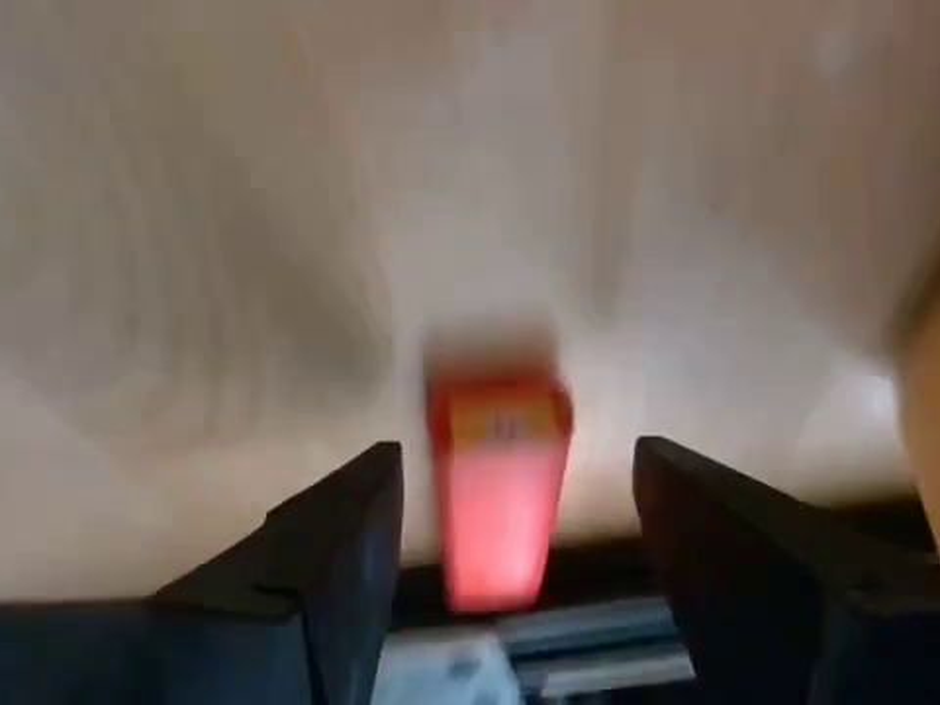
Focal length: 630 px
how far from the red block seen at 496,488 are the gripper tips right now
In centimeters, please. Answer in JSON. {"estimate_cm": 0.7}
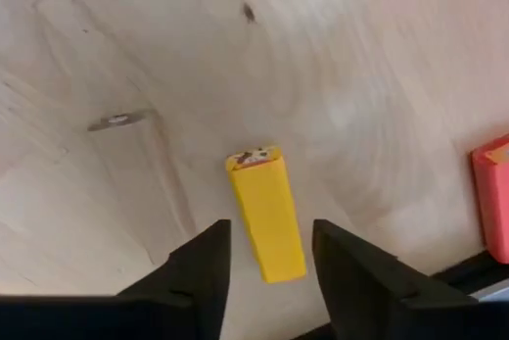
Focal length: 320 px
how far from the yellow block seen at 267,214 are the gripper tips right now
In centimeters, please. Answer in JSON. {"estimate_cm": 3.0}
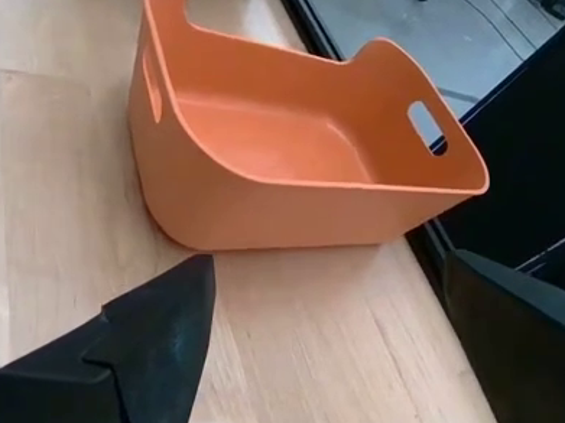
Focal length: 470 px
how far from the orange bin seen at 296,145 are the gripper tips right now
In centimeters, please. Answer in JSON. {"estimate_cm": 23.5}
